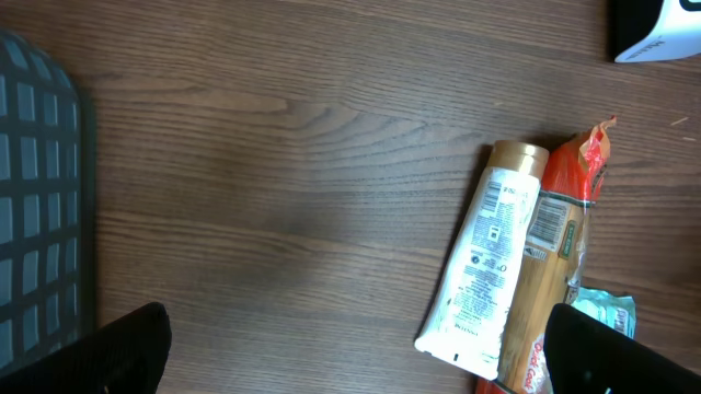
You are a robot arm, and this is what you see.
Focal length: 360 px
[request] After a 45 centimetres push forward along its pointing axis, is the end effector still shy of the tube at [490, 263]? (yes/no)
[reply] no
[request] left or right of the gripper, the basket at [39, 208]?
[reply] left
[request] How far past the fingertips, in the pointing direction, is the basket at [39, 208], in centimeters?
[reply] 13.3 centimetres
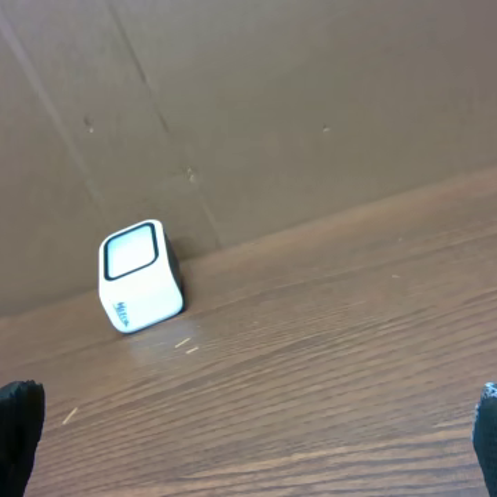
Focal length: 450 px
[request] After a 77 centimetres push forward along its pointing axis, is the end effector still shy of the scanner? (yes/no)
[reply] no
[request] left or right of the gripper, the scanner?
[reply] left
